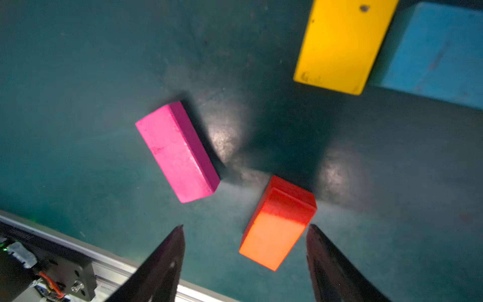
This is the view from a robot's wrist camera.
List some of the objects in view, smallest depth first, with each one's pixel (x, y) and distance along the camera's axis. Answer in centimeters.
yellow block: [343, 39]; 7.3 cm
pink block: [168, 131]; 10.4 cm
orange block: [285, 209]; 10.5 cm

